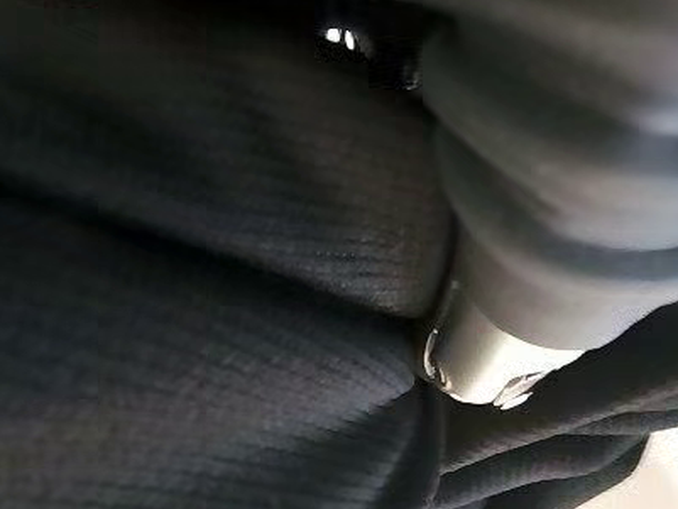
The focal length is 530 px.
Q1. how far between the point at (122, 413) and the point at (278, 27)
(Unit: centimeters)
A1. Straight line: 5.1 centimeters.

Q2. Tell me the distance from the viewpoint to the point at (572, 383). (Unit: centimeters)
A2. About 8.3 centimeters from the camera.

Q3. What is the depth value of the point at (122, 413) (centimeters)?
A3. Roughly 6.0 centimeters.

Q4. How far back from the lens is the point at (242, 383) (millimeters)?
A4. It's roughly 69 millimeters from the lens.

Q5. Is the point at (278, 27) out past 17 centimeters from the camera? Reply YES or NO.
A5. NO

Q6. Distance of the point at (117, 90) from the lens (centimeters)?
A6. The camera is 6.5 centimeters from the point at (117, 90).

